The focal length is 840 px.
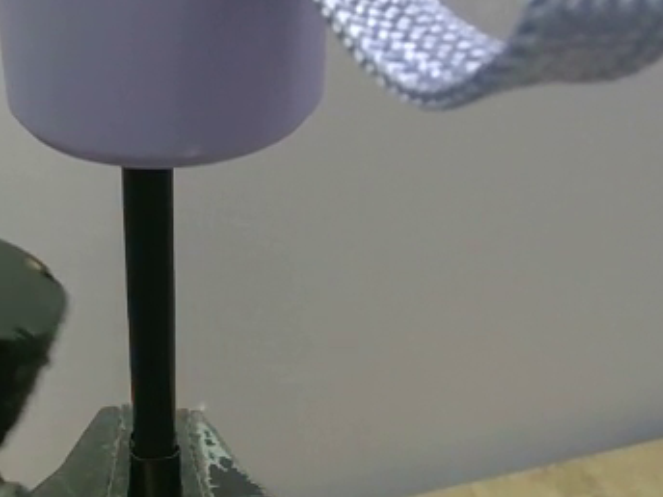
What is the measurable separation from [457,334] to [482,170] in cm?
14.4

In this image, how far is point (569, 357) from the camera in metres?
0.76

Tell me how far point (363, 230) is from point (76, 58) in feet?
1.94

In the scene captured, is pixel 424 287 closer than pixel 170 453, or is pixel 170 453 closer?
pixel 170 453

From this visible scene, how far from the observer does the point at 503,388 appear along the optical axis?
2.494ft

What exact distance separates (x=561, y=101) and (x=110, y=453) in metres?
0.60

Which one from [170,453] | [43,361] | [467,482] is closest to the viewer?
[170,453]

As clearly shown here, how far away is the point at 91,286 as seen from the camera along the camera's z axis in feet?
2.07

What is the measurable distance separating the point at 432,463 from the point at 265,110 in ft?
2.39

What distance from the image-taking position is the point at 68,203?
60.0 cm

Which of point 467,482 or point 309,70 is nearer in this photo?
point 309,70

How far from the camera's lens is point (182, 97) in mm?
79

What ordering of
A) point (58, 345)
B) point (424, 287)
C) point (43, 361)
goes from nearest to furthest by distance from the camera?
point (43, 361), point (58, 345), point (424, 287)

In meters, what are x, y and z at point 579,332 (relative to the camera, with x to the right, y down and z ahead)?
(0.200, 0.068, 0.751)

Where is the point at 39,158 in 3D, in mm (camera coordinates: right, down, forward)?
(-212, -64, 580)

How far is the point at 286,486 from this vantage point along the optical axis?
2.482ft

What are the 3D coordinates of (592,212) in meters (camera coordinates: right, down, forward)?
(0.200, -0.030, 0.704)

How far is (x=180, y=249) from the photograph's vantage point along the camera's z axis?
0.64m

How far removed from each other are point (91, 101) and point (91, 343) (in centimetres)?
60.7

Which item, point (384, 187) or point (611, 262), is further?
point (611, 262)

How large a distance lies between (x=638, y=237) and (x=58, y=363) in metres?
0.48

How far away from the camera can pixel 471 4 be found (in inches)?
23.94

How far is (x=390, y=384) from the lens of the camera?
2.406 feet
